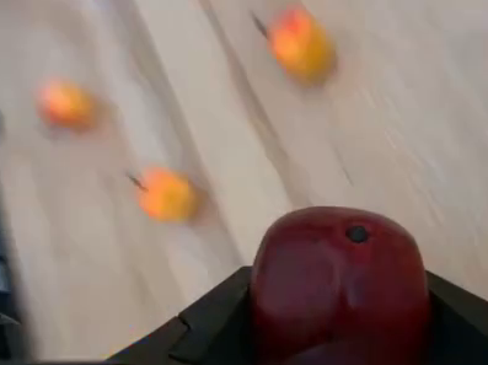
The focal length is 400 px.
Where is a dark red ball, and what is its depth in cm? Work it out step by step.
Location: (339, 291)
Opposite edges: (252, 305), (429, 305)
Size in the image = 429 - 252 = 177 px
Physical size ≈ 3.7 cm
Depth = focal length * physical size / size in the image = 400 * 3.7 / 177 = 8.4 cm
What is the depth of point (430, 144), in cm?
17.5
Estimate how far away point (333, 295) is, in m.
0.080
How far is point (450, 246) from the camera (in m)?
0.167
